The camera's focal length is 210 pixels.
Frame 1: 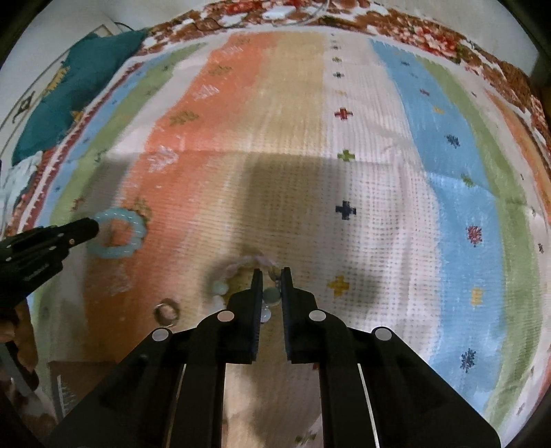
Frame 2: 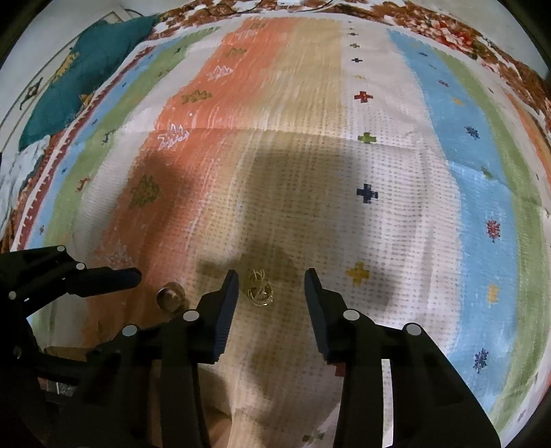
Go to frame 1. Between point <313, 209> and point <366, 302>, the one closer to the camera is point <366, 302>.
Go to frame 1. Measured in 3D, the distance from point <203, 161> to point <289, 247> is 11.9 cm.
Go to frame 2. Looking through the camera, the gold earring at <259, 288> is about 13.0 cm away.
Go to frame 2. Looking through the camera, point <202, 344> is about 6.5 cm away.
